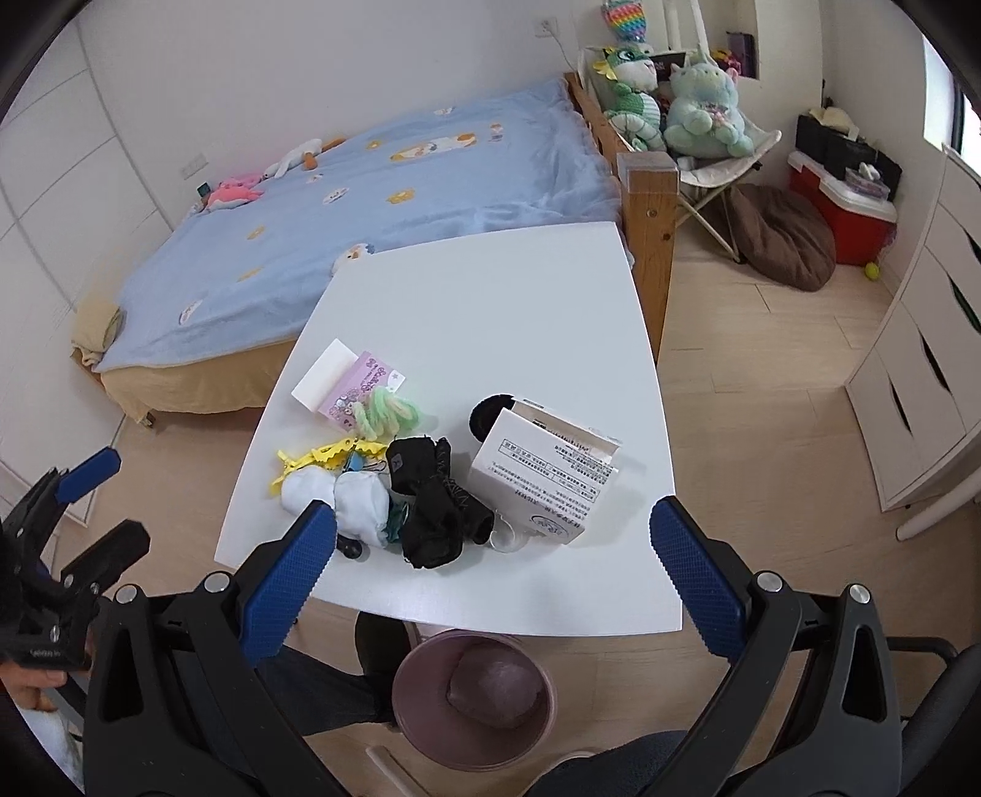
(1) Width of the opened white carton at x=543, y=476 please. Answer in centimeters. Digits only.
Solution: 6.3
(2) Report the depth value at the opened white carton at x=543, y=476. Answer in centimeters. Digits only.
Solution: 17.5
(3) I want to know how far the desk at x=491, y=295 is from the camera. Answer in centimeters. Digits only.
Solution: 33.5
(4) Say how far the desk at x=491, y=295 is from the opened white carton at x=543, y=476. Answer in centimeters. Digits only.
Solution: 20.8
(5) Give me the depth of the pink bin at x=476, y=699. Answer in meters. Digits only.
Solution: 0.466
